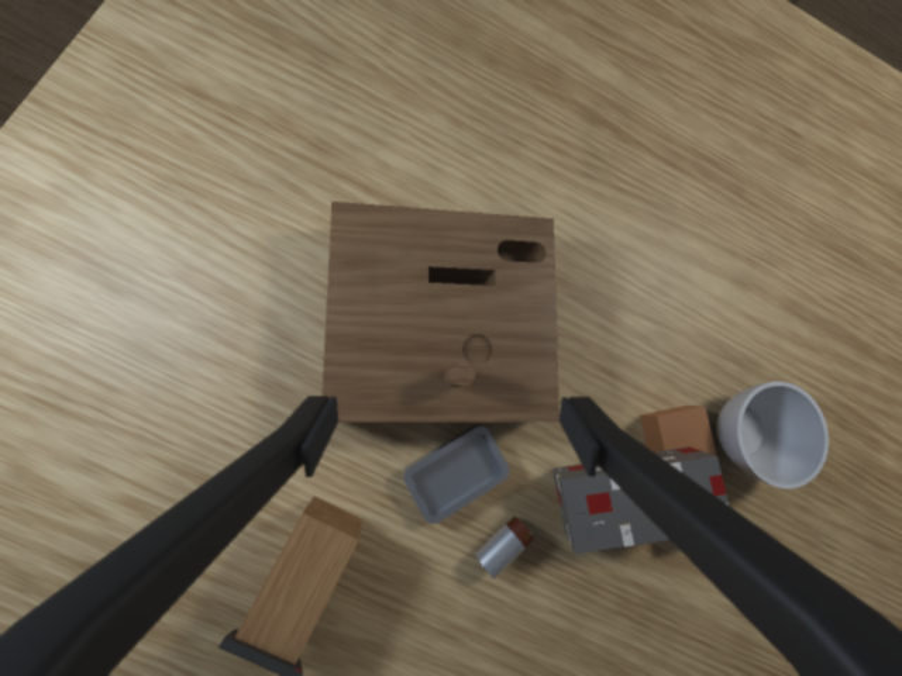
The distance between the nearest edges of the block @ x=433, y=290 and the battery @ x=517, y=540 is 9 centimeters.
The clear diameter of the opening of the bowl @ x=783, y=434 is 9 centimeters.
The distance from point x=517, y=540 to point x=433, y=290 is 23 centimeters.
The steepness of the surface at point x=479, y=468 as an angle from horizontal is 0°.
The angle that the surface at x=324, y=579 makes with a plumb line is 90°.
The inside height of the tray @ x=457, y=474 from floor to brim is 1 centimeter.
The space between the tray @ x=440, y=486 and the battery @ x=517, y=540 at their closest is 3 centimeters.
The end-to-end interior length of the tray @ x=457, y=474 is 8 centimeters.
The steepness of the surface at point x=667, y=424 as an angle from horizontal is 1°.
